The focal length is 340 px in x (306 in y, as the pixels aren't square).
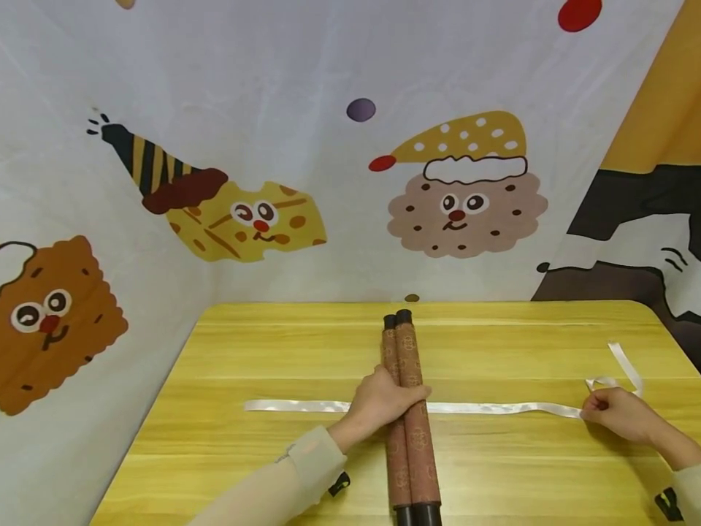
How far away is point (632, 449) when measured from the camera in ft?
1.67

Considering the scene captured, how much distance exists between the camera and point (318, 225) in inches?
24.00

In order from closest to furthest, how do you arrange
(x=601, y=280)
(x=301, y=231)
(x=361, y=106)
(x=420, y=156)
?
(x=361, y=106) < (x=420, y=156) < (x=301, y=231) < (x=601, y=280)

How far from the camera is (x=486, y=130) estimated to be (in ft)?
1.53

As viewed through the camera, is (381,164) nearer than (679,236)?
Yes

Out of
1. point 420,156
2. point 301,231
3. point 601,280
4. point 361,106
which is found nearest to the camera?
point 361,106

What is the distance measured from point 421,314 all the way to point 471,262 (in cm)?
18.6

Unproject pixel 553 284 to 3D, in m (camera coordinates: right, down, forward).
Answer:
(0.435, 0.052, 0.690)

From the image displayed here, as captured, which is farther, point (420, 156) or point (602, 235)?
point (602, 235)

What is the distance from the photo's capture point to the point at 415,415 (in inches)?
19.71

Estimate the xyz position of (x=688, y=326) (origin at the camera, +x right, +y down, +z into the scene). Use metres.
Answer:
(0.680, 0.141, 0.619)

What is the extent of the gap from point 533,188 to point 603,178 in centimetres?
10.9

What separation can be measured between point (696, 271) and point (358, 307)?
68.4 cm

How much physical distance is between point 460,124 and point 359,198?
7.63 inches

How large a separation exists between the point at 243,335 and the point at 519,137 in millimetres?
647

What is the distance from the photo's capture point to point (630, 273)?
0.68 m

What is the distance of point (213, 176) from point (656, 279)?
896mm

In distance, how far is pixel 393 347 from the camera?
615 mm

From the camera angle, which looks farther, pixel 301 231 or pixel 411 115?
pixel 301 231

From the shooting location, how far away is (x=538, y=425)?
0.55 m

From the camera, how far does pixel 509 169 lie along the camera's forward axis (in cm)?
50.8

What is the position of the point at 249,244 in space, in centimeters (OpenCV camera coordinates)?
(-18.7, -3.8, 66.8)

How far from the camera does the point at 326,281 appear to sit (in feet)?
2.46
